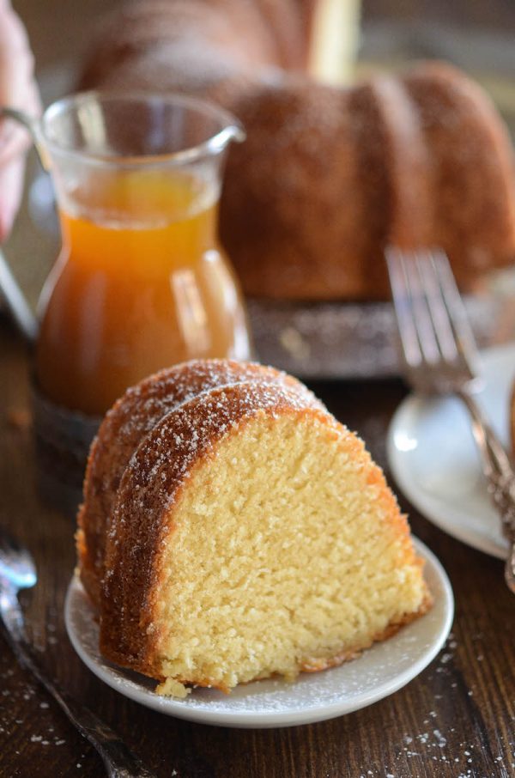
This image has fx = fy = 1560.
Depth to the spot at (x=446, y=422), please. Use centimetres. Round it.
About 68 centimetres

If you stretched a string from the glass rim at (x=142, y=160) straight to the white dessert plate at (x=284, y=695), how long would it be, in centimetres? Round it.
About 21 centimetres

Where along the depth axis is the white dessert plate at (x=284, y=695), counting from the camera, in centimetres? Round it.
About 52 centimetres

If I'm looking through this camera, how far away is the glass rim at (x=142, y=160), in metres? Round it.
About 0.59 metres

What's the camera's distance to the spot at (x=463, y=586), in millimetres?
About 602 millimetres

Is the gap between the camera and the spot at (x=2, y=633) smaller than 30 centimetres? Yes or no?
No

